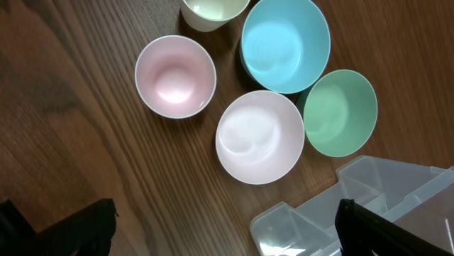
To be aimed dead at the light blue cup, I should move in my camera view up.
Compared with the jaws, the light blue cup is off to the right.
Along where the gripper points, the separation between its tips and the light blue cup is 275mm.
